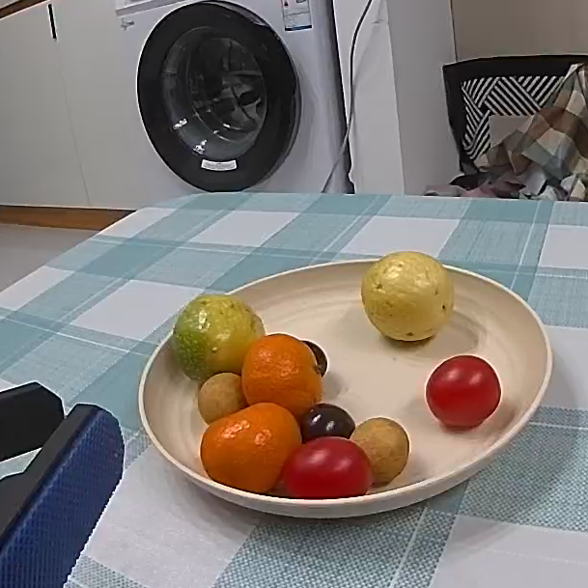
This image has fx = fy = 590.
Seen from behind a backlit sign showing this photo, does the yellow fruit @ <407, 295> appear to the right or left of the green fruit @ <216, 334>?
left

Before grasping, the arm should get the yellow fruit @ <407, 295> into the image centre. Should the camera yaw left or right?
right

